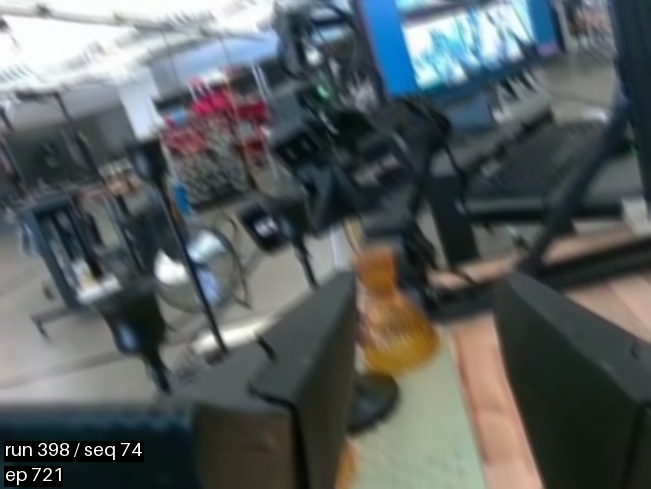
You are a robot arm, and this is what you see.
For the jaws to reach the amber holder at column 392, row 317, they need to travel 0.1 centimetres to the left, 19.1 centimetres down and 29.3 centimetres forward.
